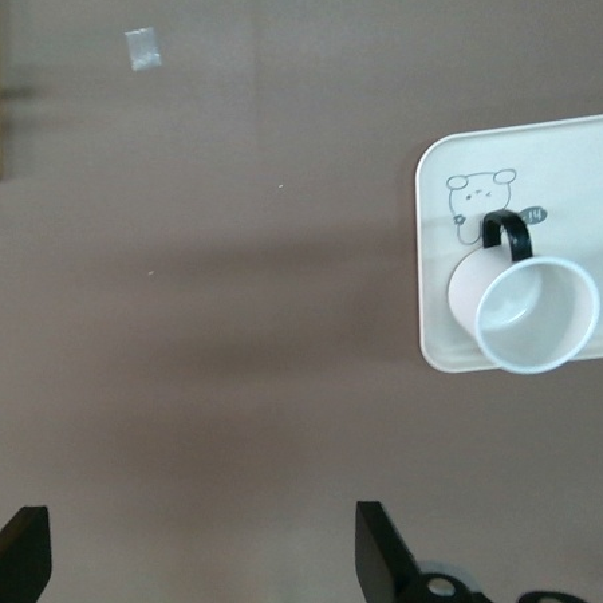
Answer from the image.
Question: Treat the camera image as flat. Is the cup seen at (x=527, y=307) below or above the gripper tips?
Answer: Above

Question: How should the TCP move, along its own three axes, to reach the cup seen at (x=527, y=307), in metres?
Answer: Right by 0.280 m, up by 0.045 m, forward by 0.325 m

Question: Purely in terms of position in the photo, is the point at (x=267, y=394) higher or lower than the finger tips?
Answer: Higher

